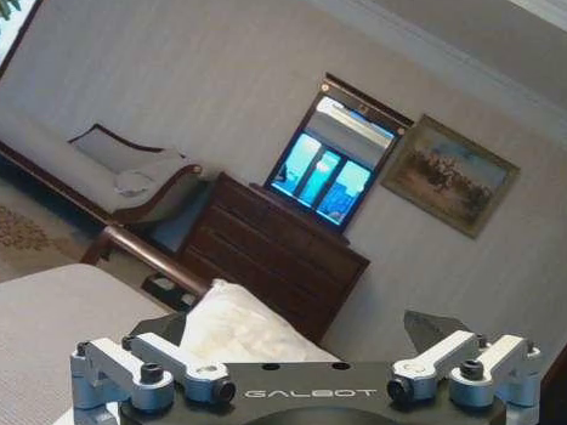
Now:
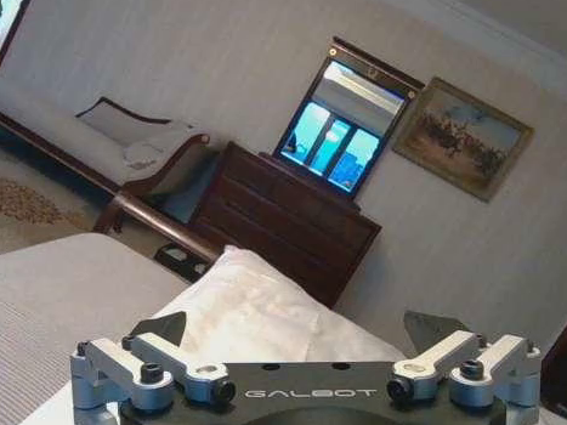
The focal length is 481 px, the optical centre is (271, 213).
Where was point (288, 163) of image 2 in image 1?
[278, 194]
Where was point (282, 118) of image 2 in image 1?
[274, 149]
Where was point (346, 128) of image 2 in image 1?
[336, 159]
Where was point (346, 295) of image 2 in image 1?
[332, 331]
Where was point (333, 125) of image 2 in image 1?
[323, 156]
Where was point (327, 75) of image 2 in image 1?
[319, 108]
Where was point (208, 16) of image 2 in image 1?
[204, 49]
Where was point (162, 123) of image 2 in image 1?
[154, 151]
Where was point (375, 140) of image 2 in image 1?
[365, 172]
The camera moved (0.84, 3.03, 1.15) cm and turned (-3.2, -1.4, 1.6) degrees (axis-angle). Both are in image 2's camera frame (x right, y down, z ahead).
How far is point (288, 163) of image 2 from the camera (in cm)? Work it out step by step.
Match in image 1: (278, 194)
Lens distortion: small
Corrected for the turn = (278, 194) rotated by (3.2, 1.4, -1.6) degrees = (289, 167)
Shift in y = 167 - 163 = 4 px, too small to triangulate
Estimated depth ≈ 362.2 cm
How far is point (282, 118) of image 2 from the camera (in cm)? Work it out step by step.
Match in image 1: (274, 149)
Lens distortion: small
Corrected for the turn = (274, 149) rotated by (3.2, 1.4, -1.6) degrees = (284, 121)
Shift in y = 121 - 118 = 3 px, too small to triangulate
Estimated depth ≈ 361.6 cm
